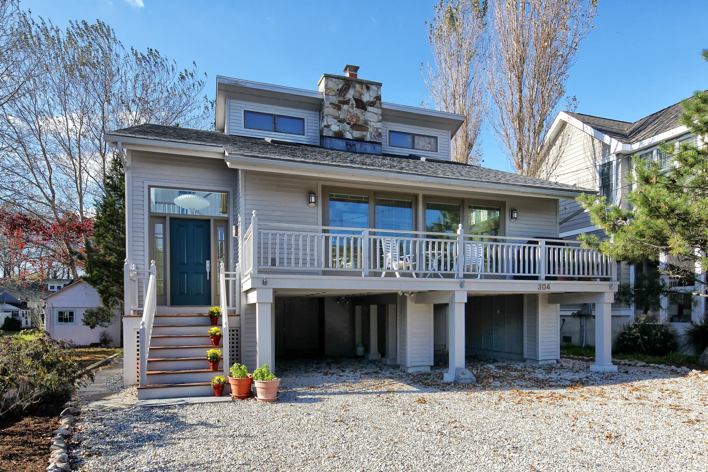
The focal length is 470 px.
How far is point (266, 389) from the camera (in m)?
6.895
